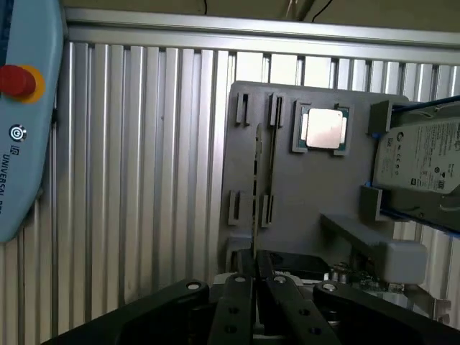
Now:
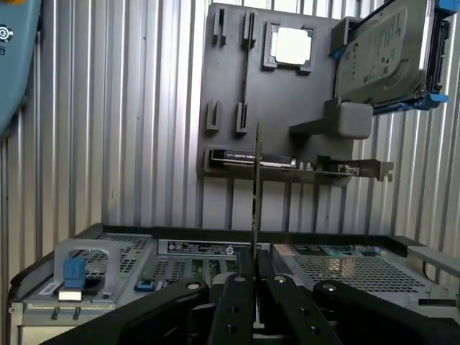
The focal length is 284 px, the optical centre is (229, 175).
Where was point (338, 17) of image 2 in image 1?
[378, 91]
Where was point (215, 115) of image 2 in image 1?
[238, 208]
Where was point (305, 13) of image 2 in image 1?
[339, 87]
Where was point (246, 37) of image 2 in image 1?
[273, 122]
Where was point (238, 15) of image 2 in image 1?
[263, 93]
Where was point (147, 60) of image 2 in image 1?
[165, 143]
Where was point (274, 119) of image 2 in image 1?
[304, 207]
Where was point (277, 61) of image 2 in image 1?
[308, 145]
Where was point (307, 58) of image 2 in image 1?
[342, 141]
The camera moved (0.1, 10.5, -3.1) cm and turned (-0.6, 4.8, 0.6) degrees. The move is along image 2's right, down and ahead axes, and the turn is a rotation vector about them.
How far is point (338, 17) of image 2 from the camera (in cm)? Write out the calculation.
In image 1: (378, 91)
Lens distortion: small
Corrected for the turn = (378, 91) rotated by (0.6, -4.8, -0.6) degrees = (348, 90)
Parallax in y = 90 - 17 = 73 px
Pixels from centre = 90 - 175 = -85 px
Depth = (focal length · move down - pixels from centre · move ahead) / parallax = (284 · 10.5 - (-85) · (-3.1)) / 73 = (2982 - 263.5) / 73 = 2718.5 / 73 = 37.2 cm
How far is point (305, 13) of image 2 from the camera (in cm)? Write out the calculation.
In image 1: (339, 87)
Lens distortion: small
Corrected for the turn = (339, 87) rotated by (0.6, -4.8, -0.6) degrees = (312, 85)
Parallax in y = 85 - 13 = 72 px
Pixels from centre = 85 - 175 = -90 px
Depth = (focal length · move down - pixels from centre · move ahead) / parallax = (284 · 10.5 - (-90) · (-3.1)) / 72 = (2982 - 279) / 72 = 2703 / 72 = 37.5 cm
